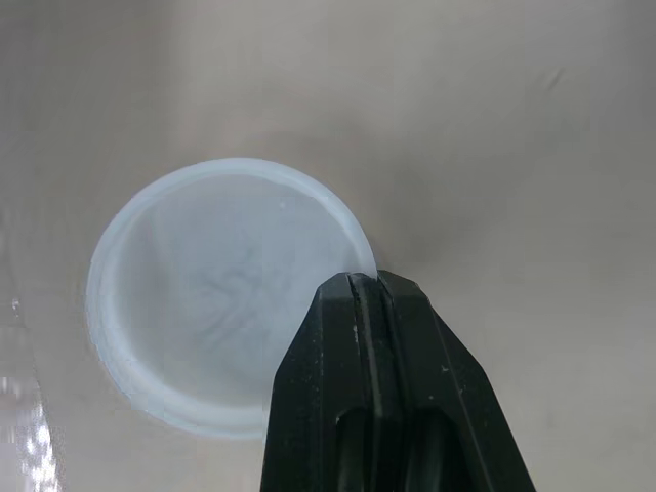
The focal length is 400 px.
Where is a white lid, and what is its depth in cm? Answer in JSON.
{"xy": [210, 265], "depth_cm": 10.5}
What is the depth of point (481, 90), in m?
0.10
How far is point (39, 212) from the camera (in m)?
0.10
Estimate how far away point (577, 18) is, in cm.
9.2
